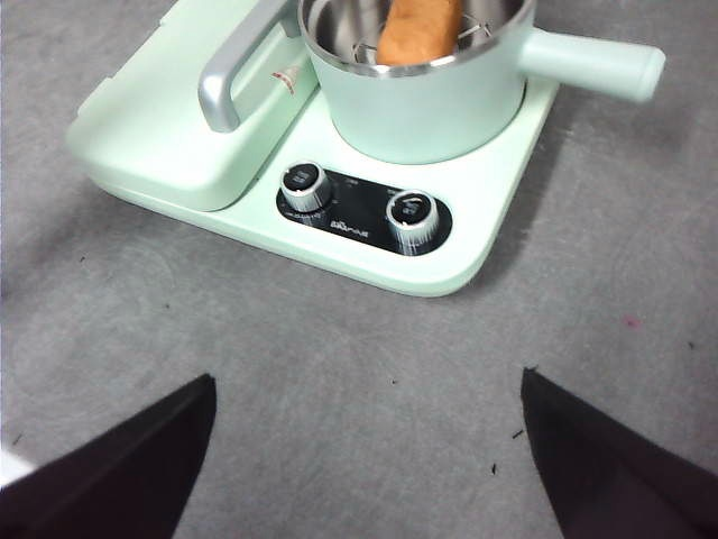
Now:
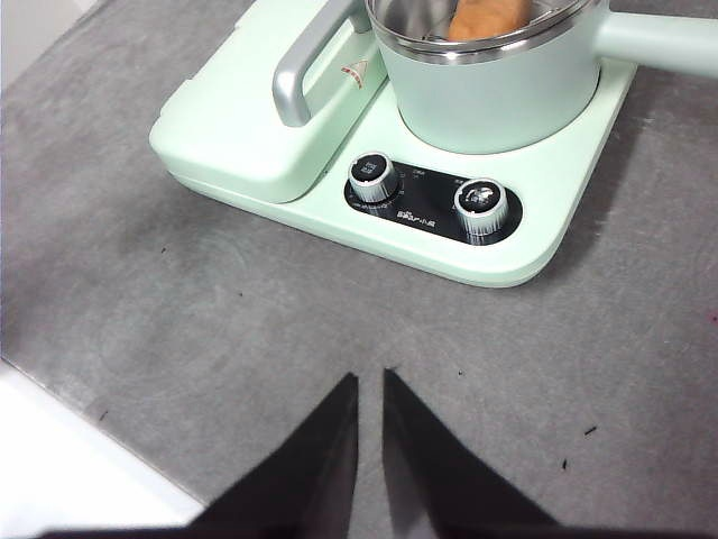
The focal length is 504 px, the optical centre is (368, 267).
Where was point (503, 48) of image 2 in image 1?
[432, 64]
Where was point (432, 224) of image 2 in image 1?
[365, 234]
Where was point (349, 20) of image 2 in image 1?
[279, 24]
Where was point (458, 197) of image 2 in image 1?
[390, 208]
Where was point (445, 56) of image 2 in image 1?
[375, 69]
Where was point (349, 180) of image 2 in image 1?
[281, 188]
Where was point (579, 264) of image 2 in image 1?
[506, 272]
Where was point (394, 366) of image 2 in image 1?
[329, 377]
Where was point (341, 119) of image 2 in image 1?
[272, 125]
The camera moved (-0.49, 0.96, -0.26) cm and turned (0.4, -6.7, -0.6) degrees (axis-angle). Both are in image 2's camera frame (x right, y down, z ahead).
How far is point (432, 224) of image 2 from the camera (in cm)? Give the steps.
Same point in image 1: (365, 234)
Lens distortion: small
Without the rotation = (365, 234) rotated by (-0.4, 6.7, 0.6) degrees = (424, 238)
Shift in y = 238 - 224 = 14 px
Pixels from centre = 238 - 267 = -29 px
Depth = (focal length * move down - pixels from centre * move ahead) / shift = (504 * 0.96 - (-29) * (-0.26)) / 14 = (483.84 - 7.54) / 14 = 476.3 / 14 = 34.0 cm
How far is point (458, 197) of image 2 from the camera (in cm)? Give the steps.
Same point in image 1: (390, 208)
Lens distortion: small
Without the rotation = (390, 208) rotated by (-0.4, 6.7, 0.6) degrees = (450, 211)
Shift in y = 211 - 197 = 14 px
Pixels from centre = 211 - 267 = -56 px
Depth = (focal length * move down - pixels from centre * move ahead) / shift = (504 * 0.96 - (-56) * (-0.26)) / 14 = (483.84 - 14.56) / 14 = 469.28 / 14 = 33.5 cm
